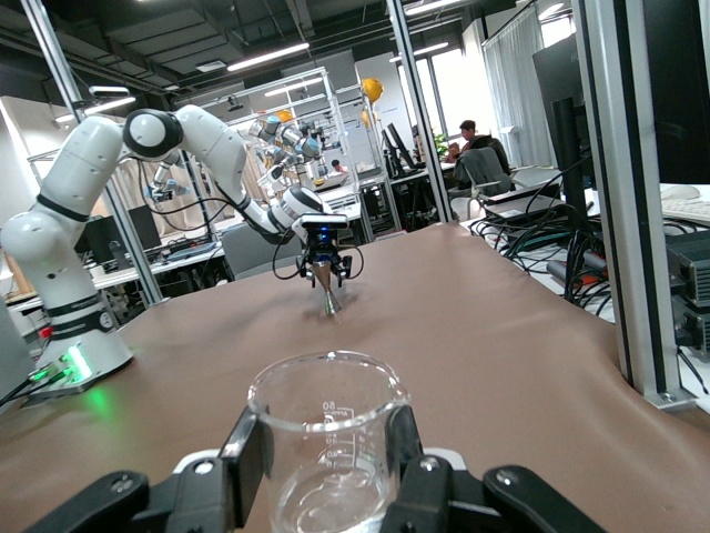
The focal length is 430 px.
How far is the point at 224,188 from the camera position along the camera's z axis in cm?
101.9

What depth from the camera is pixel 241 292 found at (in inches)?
56.92

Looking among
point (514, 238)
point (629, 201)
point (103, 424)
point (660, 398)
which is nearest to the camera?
point (629, 201)

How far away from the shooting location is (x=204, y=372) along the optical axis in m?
0.86

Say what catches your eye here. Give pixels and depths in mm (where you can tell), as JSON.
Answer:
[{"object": "jigger", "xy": [330, 298], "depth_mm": 970}, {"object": "clear glass cup", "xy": [327, 428]}]

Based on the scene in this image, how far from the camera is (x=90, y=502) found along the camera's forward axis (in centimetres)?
10.0

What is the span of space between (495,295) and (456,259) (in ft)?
0.99

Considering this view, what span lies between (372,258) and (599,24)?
3.433 ft

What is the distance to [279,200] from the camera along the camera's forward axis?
1043 mm

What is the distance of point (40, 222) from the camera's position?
87.0 cm

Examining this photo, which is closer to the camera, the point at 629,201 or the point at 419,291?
the point at 629,201

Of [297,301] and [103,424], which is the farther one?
[297,301]

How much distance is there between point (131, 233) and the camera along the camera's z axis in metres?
1.57

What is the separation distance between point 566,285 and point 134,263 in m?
1.48

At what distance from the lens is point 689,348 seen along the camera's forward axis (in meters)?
0.53

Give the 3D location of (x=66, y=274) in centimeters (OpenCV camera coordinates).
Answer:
(-63.6, 1.4, 92.8)

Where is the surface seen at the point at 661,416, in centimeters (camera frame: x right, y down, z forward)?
(30.0, 14.7, 42.0)
